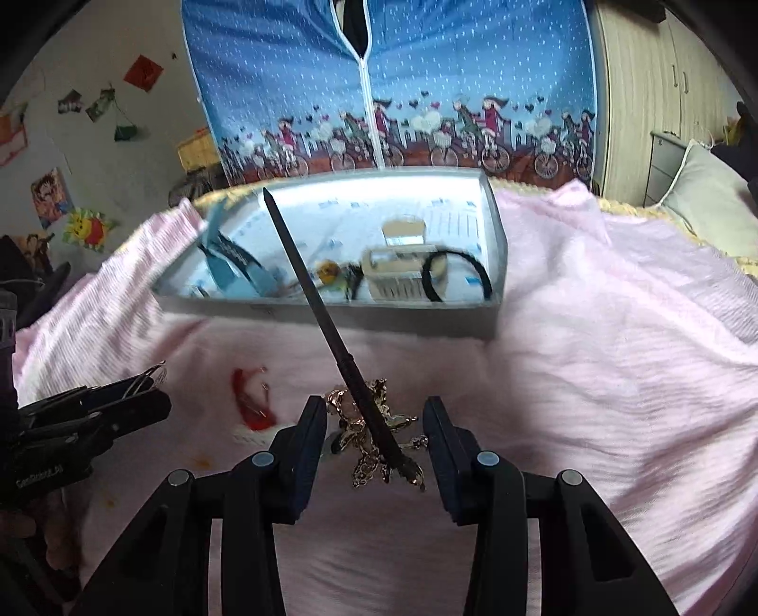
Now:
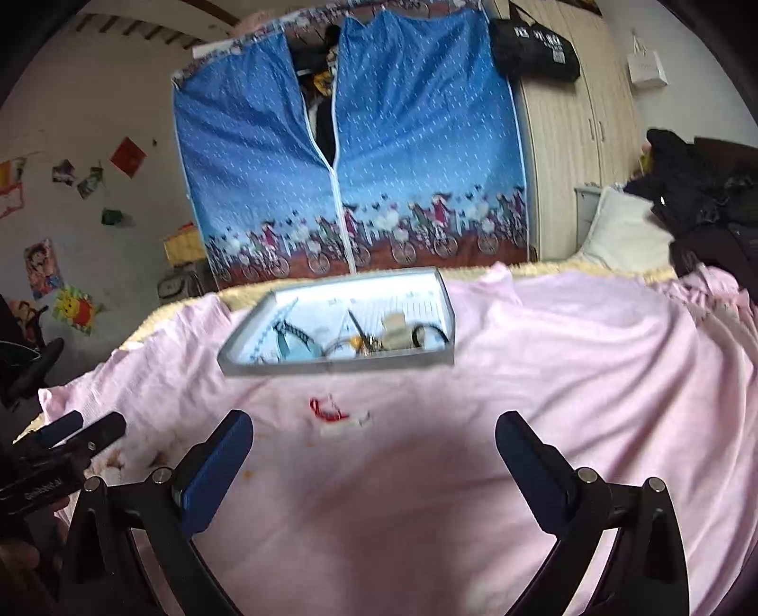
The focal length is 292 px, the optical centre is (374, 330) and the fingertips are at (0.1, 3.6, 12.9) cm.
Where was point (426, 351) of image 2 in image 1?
[445, 305]
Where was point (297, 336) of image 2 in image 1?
[233, 260]
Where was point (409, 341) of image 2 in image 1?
[416, 279]
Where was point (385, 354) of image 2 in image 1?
[371, 300]
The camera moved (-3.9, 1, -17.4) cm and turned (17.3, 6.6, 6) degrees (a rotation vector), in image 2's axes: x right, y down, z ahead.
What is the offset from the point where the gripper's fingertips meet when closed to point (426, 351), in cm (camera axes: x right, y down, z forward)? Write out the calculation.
In image 1: (445, 305)
Lens distortion: small
Without the rotation = (445, 305) rotated by (-17.3, -6.6, -6) degrees = (413, 388)
Shift in y = 388 - 351 = 37 px
Pixels from centre = 388 - 330 = 58 px
Depth = (focal length · move down - pixels from centre · move ahead) / shift = (292 · 1 - 58 · (-17.4)) / 37 = (292 - (-1009.2)) / 37 = 1301.2 / 37 = 35.2 cm
Right of the camera = (x - centre x) · depth / focal length = (426 - 374) · 35.2 / 292 = 6.3 cm
Down from the camera = (y - centre y) · depth / focal length = (351 - 330) · 35.2 / 292 = 2.5 cm
From the fingertips = (right, down, depth) - fingertips = (6.3, 2.5, 35.2) - (0.1, 3.6, 12.9) = (6.2, -1.1, 22.3) cm
Between the fingers? no
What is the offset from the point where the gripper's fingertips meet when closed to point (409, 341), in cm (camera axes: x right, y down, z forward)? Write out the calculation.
In image 1: (416, 279)
Lens distortion: small
Without the rotation = (416, 279) rotated by (-17.3, -6.6, -6) degrees = (381, 366)
Shift in x = 381 - 409 = -28 px
Pixels from centre = 381 - 374 = 7 px
Depth = (focal length · move right - pixels from centre · move ahead) / shift = (292 · (-3.9) - 7 · (-17.4)) / (-28) = (-1138.8 - (-121.8)) / (-28) = -1017 / (-28) = 36.3 cm
Right of the camera = (x - centre x) · depth / focal length = (409 - 374) · 36.3 / 292 = 4.4 cm
Down from the camera = (y - centre y) · depth / focal length = (341 - 330) · 36.3 / 292 = 1.4 cm
From the fingertips = (right, down, depth) - fingertips = (4.4, 1.4, 36.3) - (0.1, 3.6, 12.9) = (4.3, -2.2, 23.4) cm
Between the fingers? no
